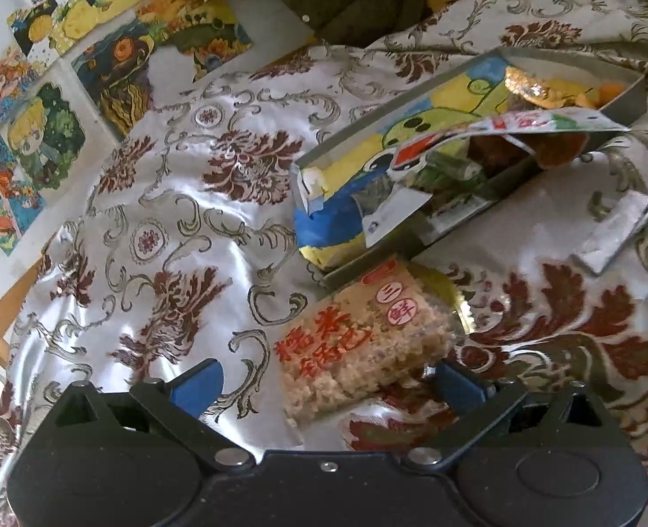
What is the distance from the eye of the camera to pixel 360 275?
0.204 meters

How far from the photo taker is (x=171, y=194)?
16.84 inches

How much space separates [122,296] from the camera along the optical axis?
0.381 metres

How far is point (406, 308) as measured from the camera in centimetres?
14.7

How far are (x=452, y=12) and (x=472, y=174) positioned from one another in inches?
20.07

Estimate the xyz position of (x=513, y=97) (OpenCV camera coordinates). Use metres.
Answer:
(0.156, -0.141, 0.216)

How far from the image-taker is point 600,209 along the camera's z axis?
14.7 centimetres

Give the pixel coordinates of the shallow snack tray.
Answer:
(625, 98)

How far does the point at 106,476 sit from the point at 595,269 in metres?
0.210

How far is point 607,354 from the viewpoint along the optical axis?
0.098m

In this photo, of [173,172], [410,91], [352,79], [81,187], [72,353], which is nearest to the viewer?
[72,353]

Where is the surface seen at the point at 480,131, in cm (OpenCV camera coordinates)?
(8.6, -7.5, 15.8)

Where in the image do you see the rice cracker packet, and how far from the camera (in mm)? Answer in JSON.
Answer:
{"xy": [361, 335], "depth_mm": 152}

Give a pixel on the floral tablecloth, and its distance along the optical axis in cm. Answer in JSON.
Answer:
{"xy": [171, 208], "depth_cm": 41.4}

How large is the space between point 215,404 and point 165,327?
138 millimetres

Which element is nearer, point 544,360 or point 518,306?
point 544,360

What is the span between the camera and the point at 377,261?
0.644 feet

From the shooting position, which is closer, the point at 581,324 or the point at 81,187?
the point at 581,324

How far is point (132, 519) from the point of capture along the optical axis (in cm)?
3.5

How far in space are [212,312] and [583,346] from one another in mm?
251
